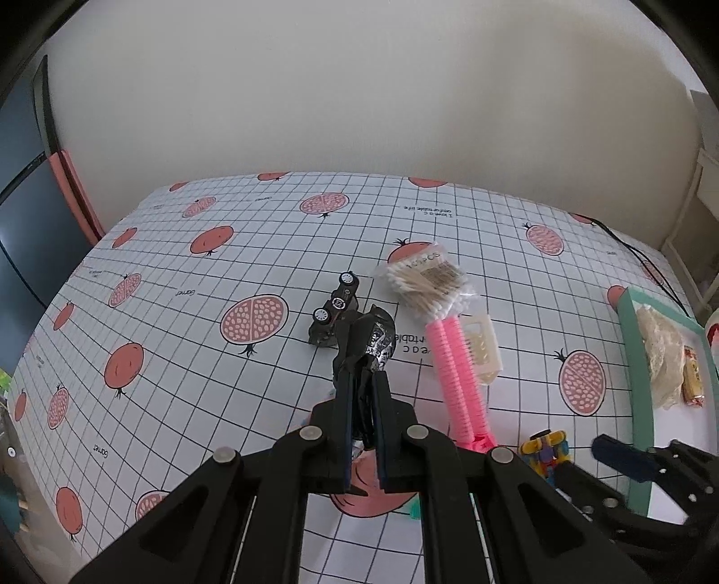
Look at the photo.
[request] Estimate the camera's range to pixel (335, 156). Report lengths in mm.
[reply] 502 mm
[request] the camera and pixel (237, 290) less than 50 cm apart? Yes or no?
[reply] Yes
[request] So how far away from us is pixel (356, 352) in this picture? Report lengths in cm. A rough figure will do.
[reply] 14 cm
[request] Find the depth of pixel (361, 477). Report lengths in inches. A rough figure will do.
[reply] 6 in
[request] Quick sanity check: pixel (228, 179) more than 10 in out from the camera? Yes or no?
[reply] Yes
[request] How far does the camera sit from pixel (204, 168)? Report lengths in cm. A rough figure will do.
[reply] 58 cm
